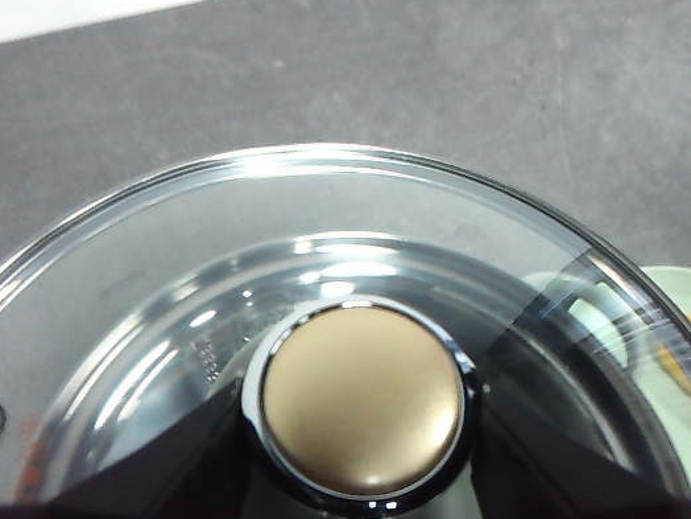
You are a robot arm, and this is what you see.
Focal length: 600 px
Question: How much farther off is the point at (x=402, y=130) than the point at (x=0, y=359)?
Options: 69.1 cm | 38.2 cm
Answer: 38.2 cm

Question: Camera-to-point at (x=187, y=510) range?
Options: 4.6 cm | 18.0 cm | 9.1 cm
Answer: 9.1 cm

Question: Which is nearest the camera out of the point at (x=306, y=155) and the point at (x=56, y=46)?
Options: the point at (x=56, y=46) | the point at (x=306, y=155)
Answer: the point at (x=306, y=155)

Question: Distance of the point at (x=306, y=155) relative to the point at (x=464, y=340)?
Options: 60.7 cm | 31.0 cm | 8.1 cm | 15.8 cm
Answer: 8.1 cm

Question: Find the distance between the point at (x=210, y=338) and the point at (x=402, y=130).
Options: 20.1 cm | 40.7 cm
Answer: 40.7 cm

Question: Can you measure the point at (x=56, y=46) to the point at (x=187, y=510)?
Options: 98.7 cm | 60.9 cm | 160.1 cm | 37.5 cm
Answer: 60.9 cm

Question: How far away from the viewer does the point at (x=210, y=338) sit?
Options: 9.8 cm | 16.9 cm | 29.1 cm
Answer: 16.9 cm

